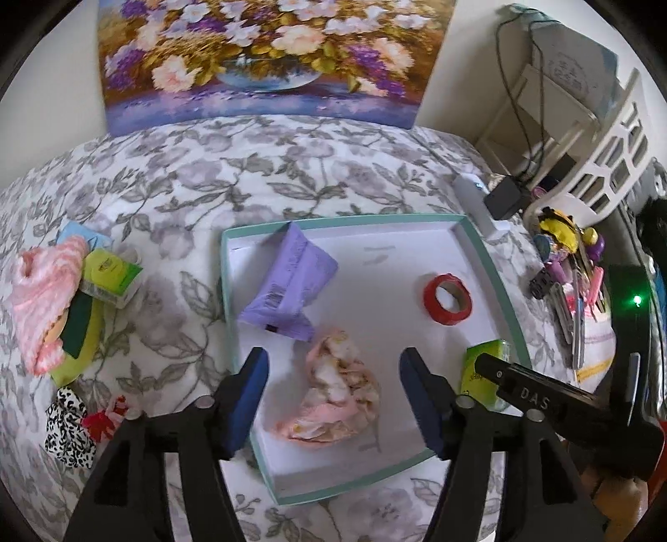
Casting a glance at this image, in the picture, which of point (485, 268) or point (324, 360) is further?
point (485, 268)

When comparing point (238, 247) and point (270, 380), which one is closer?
point (270, 380)

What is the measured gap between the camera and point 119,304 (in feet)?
0.540

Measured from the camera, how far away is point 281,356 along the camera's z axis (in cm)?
20.4

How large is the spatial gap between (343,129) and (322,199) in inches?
7.05

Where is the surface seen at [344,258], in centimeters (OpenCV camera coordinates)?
(1.2, -2.8, 25.6)

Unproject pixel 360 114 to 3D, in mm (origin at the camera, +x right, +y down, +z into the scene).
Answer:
(50, -310, 384)

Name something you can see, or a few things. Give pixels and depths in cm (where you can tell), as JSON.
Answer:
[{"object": "pink knit cloth", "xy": [46, 300]}, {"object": "leopard-print scrunchie", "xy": [69, 430]}, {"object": "shallow teal-rimmed white tray", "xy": [490, 269], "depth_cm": 27.3}, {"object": "purple packet", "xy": [288, 284], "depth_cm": 18.8}, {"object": "crumpled pink cloth", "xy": [338, 396], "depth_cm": 17.0}, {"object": "red tape roll", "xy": [447, 296], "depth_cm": 26.4}]

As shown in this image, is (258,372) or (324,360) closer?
(258,372)

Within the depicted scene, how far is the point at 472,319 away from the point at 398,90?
0.399m

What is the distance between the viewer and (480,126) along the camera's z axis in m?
0.481

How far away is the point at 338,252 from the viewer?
0.844 ft

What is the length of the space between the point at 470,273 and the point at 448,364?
0.406 feet

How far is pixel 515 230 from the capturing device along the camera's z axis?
36.7 cm

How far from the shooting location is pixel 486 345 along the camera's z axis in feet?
0.688

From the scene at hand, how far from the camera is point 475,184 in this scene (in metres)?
0.339

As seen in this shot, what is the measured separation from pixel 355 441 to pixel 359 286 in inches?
5.64

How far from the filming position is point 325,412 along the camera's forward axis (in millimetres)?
160
